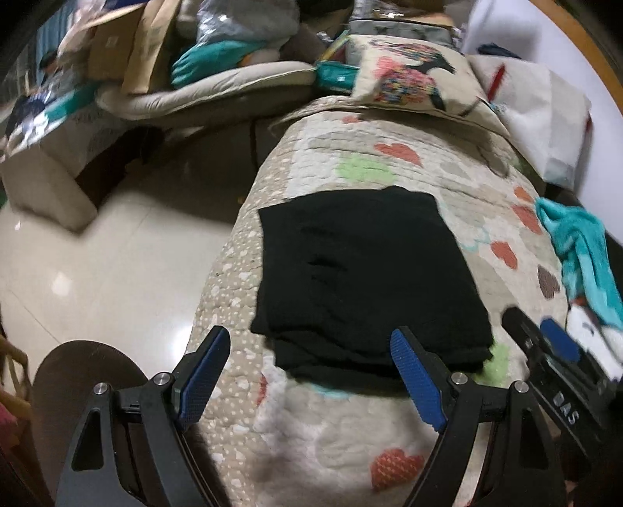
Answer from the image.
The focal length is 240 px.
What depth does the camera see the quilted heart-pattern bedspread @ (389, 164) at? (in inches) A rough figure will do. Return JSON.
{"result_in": 14}
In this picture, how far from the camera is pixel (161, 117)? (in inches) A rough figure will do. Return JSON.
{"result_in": 18}
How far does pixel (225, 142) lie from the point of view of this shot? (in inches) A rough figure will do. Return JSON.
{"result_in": 40}
